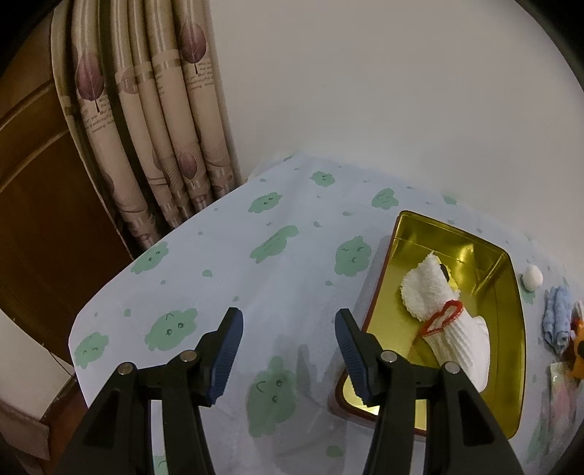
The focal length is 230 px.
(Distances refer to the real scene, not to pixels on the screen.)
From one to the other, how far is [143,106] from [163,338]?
0.564 m

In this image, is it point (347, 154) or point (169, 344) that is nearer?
point (169, 344)

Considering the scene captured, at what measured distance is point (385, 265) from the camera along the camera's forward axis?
200 millimetres

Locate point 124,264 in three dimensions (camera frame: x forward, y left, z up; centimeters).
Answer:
(50.3, 45.7, -4.0)

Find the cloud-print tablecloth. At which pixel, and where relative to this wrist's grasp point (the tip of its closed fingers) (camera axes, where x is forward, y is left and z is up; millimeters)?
[219,256], offset (149, 89, 27)

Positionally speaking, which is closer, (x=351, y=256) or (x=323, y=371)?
(x=323, y=371)

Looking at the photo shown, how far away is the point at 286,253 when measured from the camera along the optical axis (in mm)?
276

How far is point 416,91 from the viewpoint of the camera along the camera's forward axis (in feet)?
0.911

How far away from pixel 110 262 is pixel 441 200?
2.609ft

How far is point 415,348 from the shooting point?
0.181 metres

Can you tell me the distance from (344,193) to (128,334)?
0.383m

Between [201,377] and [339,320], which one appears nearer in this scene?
[201,377]

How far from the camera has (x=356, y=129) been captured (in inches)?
15.87

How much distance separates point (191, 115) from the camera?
0.521 metres

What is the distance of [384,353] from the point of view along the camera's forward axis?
0.074m

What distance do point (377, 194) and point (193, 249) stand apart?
320mm

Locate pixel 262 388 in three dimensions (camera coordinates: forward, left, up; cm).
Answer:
(16.0, 2.2, -11.4)

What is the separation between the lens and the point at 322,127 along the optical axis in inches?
17.56

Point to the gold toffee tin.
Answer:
(511, 329)
